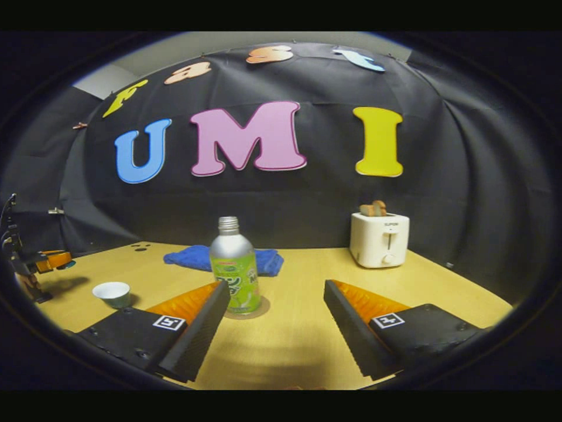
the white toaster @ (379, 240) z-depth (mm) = 376
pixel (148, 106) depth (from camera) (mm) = 499
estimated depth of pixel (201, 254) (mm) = 518
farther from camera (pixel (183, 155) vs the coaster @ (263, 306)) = pixel (183, 155)
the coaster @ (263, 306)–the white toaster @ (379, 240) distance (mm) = 291
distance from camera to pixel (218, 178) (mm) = 567
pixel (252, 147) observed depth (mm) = 531
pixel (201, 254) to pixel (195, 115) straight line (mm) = 538
